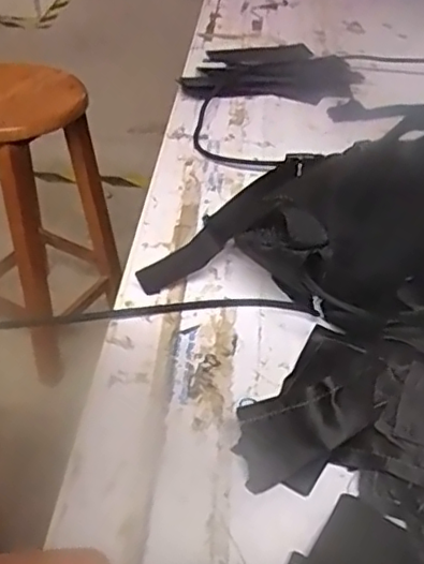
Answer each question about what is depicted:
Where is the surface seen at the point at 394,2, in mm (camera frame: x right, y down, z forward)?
(325, -498, 1087)

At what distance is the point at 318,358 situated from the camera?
425mm

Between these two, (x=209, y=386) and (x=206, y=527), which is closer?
(x=206, y=527)

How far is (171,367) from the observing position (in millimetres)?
445

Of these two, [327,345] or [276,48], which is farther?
[276,48]

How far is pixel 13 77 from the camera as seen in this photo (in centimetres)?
112.7

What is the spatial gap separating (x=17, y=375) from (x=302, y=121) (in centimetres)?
94.9

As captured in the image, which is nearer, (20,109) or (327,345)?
(327,345)

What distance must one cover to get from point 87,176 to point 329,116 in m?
0.644

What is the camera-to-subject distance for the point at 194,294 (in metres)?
0.504

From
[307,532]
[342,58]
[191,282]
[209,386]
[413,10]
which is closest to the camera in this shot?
[307,532]

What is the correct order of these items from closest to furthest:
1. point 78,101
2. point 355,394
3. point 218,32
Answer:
point 355,394 → point 218,32 → point 78,101

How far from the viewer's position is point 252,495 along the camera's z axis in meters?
0.372

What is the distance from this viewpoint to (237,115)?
2.460 feet

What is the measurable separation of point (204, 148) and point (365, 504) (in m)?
0.427

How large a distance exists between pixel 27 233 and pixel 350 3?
2.456 ft

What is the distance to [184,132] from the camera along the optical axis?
711 mm

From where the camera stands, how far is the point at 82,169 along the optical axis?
1252 millimetres

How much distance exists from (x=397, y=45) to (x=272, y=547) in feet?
2.796

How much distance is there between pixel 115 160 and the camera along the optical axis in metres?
2.398

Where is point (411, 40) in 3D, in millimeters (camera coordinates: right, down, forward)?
(315, -381, 965)

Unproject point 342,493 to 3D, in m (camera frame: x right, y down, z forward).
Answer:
(0.075, 0.121, 0.374)

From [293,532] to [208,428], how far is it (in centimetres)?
8.3
